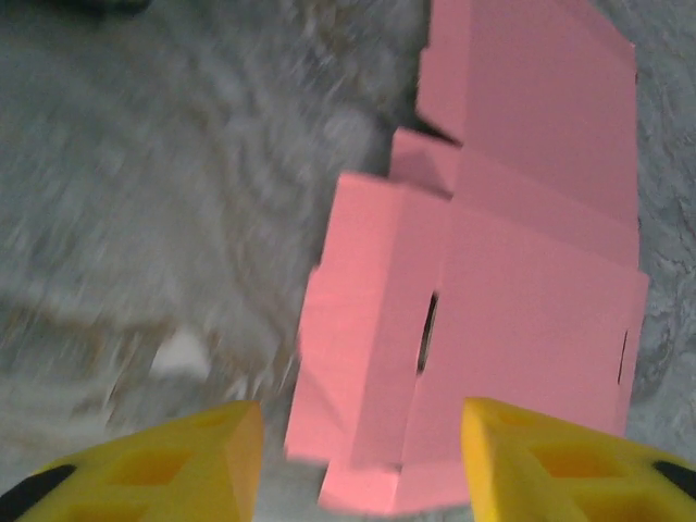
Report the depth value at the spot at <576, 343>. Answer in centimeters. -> That's 27.0 centimeters.
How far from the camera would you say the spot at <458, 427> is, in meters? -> Estimated at 0.218 meters.
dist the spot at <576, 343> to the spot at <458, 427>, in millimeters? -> Straight line: 108 millimeters.
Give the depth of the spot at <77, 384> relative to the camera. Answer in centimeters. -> Somewhere near 14.3 centimeters.
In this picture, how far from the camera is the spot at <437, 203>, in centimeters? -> Estimated at 19.9 centimeters.
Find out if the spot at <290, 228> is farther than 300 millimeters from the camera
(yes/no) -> no
